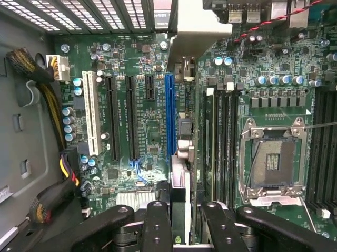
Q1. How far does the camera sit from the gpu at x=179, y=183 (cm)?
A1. About 12.7 cm.

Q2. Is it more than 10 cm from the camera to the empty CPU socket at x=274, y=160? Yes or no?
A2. Yes.

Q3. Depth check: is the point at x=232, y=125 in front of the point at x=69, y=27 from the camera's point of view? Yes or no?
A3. No.

